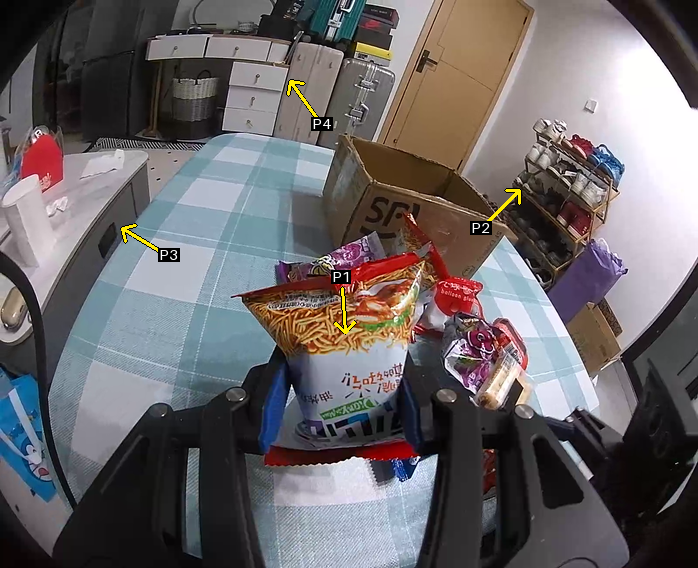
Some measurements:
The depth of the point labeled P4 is 5.0 ft.
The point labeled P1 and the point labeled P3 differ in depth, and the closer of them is the point labeled P1.
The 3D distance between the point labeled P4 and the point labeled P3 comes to 5.3 ft.
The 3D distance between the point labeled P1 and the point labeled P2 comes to 8.5 ft.
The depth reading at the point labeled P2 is 6.4 ft.
